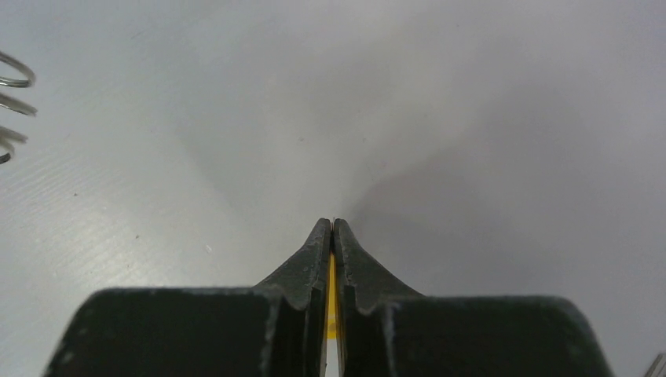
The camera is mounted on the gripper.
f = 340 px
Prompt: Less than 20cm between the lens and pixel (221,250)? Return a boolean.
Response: True

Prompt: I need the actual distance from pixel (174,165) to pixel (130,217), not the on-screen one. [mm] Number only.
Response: 33

